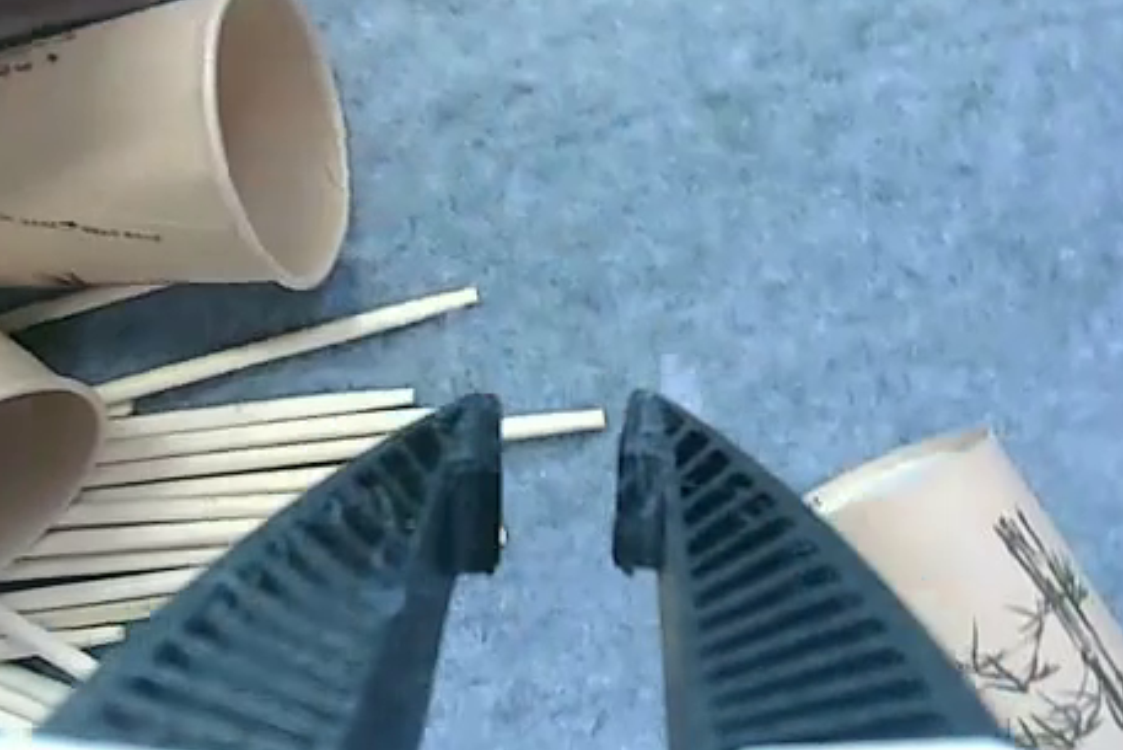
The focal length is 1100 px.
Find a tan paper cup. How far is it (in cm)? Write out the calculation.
Position in the image: (163, 143)
Edges: (108, 23), (108, 281)
Size in the image = 281 − 23 = 258 px
Actual size ≈ 5.6 cm
Distance = focal length × actual size / size in the image = 1100 × 5.6 / 258 = 23.9 cm
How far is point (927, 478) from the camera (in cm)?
23.7
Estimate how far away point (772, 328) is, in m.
0.288
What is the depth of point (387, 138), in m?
0.293
